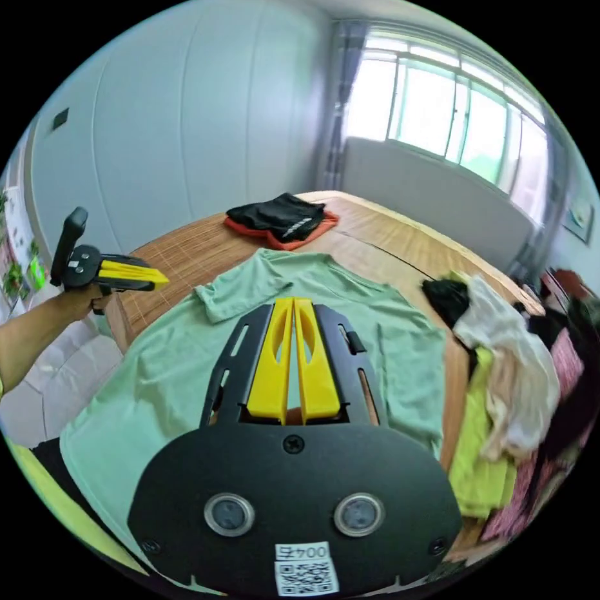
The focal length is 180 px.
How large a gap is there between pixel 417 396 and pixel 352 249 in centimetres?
51.7

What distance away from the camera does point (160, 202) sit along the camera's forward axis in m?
0.91

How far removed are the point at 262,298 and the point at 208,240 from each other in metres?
0.37

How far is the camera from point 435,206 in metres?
1.43

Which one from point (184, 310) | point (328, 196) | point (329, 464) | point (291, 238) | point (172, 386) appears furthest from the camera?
point (328, 196)

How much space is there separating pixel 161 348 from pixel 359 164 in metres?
2.40

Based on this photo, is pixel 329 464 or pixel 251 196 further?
pixel 251 196

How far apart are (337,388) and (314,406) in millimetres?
12

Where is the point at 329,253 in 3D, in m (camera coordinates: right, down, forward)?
(0.098, -0.154, 0.586)

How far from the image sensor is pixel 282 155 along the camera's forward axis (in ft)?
4.95

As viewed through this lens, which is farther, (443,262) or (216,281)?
(443,262)

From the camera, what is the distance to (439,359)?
32.2cm

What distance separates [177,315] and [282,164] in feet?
6.21

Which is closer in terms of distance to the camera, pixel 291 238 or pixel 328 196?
pixel 291 238

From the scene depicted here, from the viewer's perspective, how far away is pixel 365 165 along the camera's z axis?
5.500ft

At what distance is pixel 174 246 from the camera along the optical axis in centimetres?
53.1

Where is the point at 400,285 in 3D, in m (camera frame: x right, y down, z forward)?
(0.311, -0.049, 0.509)

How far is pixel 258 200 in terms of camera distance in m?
1.57

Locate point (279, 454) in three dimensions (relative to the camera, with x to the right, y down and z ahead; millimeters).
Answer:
(-6, 44, 40)

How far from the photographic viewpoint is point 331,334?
8.9 cm

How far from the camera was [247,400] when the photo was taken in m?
0.06

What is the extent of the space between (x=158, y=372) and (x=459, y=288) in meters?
0.81

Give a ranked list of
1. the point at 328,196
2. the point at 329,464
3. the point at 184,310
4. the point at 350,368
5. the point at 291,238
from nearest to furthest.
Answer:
the point at 329,464 < the point at 350,368 < the point at 184,310 < the point at 291,238 < the point at 328,196
